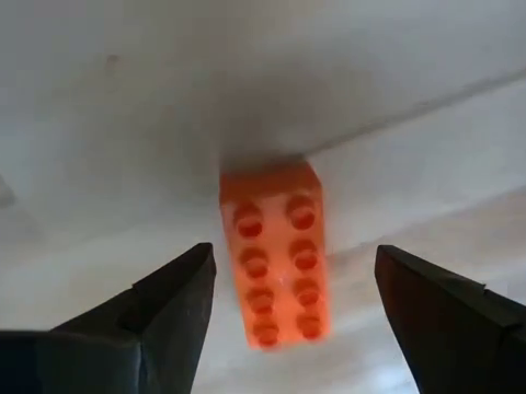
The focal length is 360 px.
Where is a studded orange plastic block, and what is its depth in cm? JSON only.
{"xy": [273, 198], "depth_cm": 10.7}
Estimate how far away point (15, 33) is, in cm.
9.6
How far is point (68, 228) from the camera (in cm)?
12.7
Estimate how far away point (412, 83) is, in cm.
11.6
